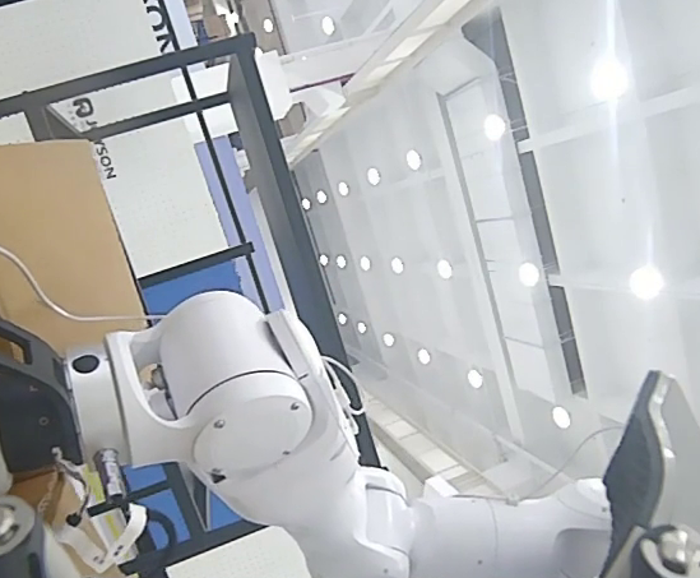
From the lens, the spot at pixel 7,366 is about 27.8 cm away.
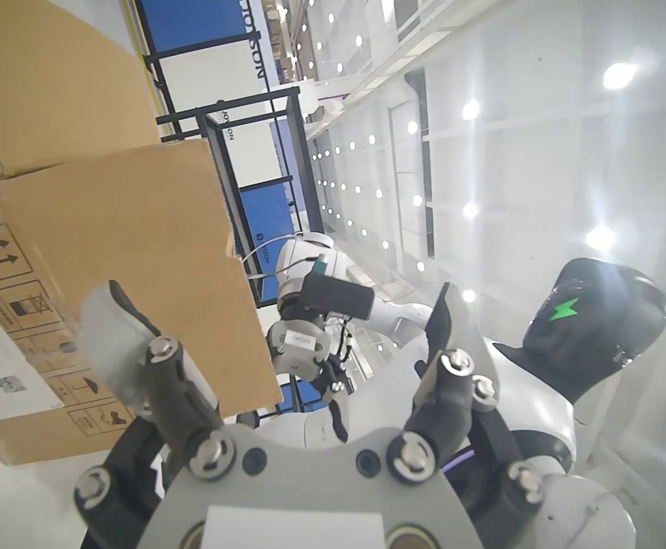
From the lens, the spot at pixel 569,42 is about 315.3 cm away.
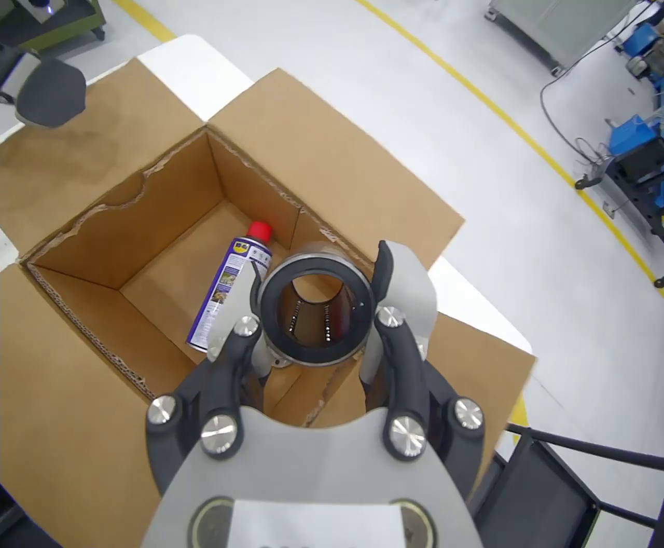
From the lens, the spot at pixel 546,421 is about 115.3 cm away.
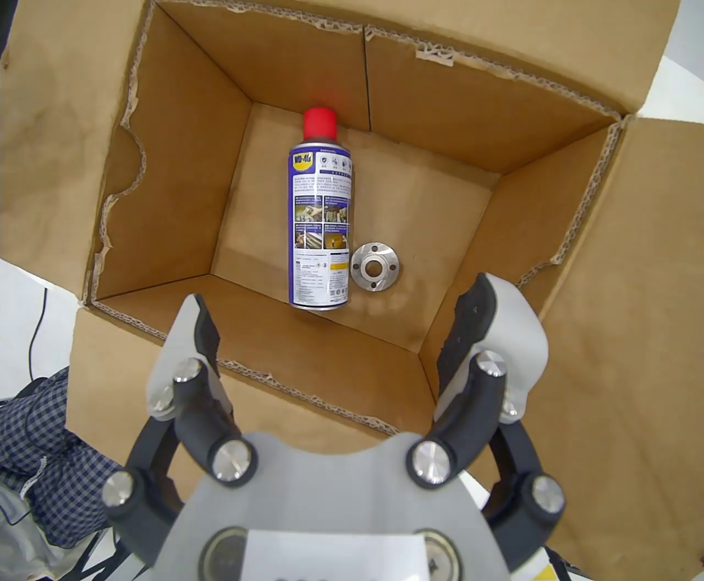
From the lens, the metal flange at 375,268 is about 30.8 cm away.
